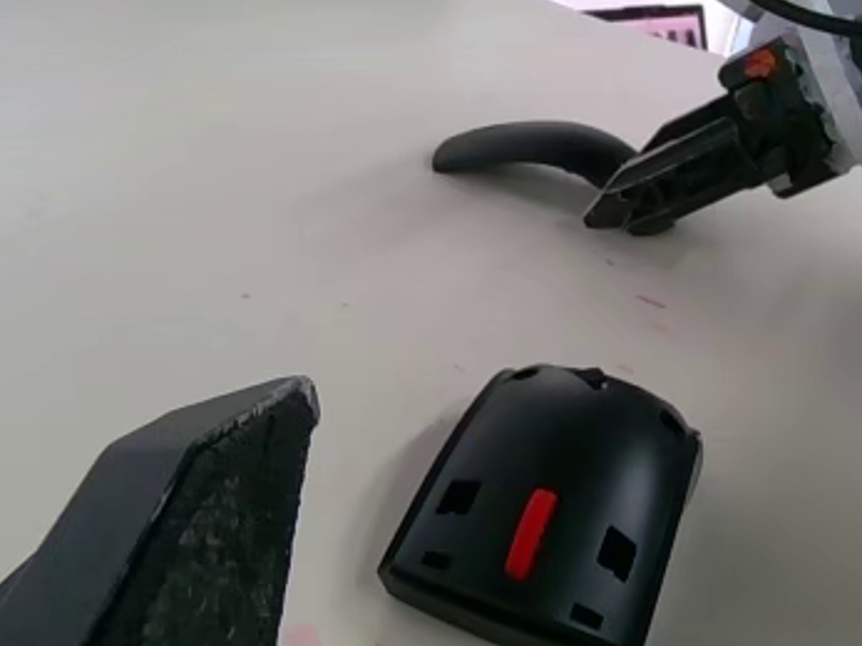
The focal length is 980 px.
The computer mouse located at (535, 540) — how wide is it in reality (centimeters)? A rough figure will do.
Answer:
around 6 centimetres
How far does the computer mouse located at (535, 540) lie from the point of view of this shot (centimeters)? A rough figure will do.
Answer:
around 21 centimetres
